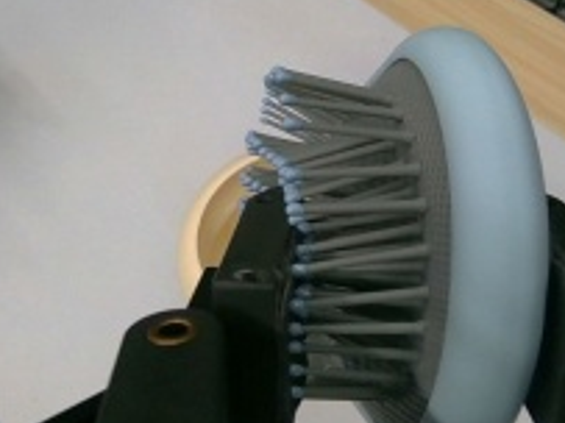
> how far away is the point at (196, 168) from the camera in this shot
40.2 centimetres
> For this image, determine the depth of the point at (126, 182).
40.7 centimetres
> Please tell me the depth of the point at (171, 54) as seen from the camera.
45.1 centimetres
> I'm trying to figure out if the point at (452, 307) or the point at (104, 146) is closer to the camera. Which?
the point at (452, 307)
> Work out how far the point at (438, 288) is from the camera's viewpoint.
8.1 centimetres
